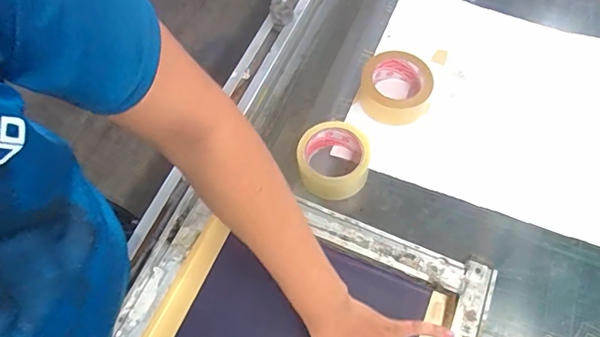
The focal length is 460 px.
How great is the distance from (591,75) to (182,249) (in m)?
0.714

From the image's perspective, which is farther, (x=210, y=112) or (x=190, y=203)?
(x=190, y=203)

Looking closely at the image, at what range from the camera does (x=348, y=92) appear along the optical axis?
725 mm

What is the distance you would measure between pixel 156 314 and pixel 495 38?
2.165 feet

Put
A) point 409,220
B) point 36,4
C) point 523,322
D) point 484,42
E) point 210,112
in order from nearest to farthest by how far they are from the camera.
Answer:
point 36,4
point 210,112
point 523,322
point 409,220
point 484,42

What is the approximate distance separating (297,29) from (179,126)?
1.464 ft

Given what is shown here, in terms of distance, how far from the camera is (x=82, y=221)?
1.264 feet

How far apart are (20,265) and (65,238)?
4.2 cm

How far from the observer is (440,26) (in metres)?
0.770

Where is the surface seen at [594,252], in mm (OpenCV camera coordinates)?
(398, 115, 579)

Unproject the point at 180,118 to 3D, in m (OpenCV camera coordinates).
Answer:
(-0.090, -0.039, 0.376)

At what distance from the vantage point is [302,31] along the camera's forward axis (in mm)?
777

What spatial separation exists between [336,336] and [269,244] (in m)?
0.127

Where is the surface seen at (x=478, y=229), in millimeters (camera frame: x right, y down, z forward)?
(245, 83, 605)

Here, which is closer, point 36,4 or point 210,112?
point 36,4

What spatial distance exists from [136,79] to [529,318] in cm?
52.1

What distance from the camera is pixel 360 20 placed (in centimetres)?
80.6

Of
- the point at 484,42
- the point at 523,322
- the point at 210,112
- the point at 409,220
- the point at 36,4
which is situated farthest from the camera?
the point at 484,42

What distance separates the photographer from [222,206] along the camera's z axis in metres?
0.442

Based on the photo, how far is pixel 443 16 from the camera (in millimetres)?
780

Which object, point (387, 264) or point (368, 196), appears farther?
point (368, 196)

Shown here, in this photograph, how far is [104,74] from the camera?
0.307m

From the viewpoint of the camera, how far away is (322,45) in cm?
77.1
